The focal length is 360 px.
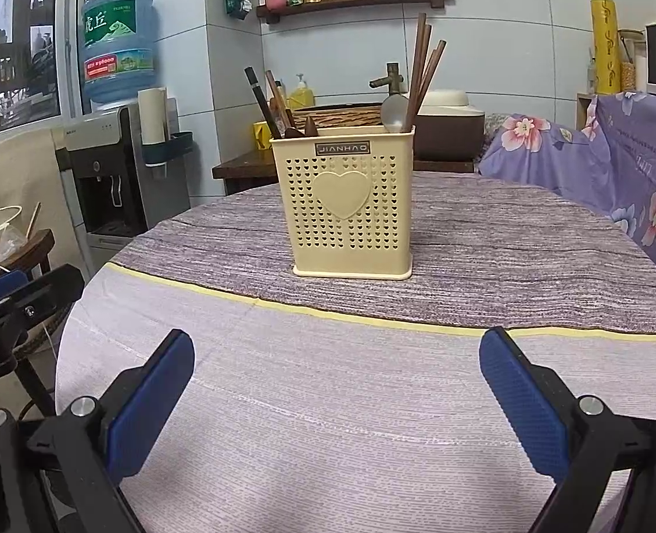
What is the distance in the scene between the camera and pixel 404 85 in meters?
1.202

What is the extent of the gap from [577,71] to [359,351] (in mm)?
1406

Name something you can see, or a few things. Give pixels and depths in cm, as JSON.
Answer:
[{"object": "round table", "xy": [365, 435], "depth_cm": 21.0}, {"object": "cream utensil holder", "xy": [351, 210], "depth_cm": 35.0}, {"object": "spoon", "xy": [397, 113], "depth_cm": 33.9}]

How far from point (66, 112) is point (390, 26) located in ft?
4.126

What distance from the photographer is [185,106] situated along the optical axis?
3.481 feet

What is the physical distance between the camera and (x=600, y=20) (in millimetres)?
698

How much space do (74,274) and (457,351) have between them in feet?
0.875

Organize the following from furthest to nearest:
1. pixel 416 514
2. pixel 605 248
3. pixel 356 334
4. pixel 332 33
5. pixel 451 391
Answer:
pixel 332 33
pixel 605 248
pixel 356 334
pixel 451 391
pixel 416 514

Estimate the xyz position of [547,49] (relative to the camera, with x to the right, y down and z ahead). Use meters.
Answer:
(0.834, -0.796, 0.971)

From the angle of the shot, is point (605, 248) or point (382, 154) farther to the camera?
point (605, 248)

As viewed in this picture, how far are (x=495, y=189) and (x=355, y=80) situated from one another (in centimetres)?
89.1

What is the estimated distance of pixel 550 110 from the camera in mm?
1083

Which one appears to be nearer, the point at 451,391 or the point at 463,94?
the point at 451,391

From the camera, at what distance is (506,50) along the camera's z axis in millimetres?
1029

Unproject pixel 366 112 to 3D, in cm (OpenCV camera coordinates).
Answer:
(10.8, -42.8, 92.5)

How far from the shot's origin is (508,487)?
0.504 feet

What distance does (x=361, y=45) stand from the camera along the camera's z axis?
117.3 centimetres

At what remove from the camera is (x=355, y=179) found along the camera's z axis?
33.3cm
